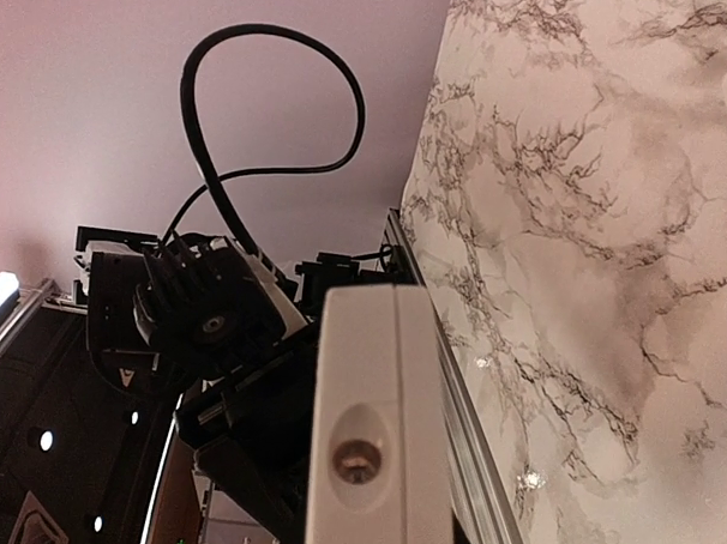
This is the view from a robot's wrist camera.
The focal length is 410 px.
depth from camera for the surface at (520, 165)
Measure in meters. It's roughly 0.301 m from the lens.
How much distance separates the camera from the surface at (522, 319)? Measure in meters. It's roughly 0.278 m from the lens.
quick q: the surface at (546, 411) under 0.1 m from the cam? No
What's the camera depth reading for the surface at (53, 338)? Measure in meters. Its depth is about 2.815 m.
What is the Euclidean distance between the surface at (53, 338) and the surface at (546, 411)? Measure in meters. Just about 3.814 m.
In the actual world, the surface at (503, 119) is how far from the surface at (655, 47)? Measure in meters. Looks like 0.181 m.
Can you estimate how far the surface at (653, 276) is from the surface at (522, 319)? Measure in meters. Straight line: 0.122 m.
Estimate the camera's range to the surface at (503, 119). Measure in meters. Its depth is about 0.333 m.
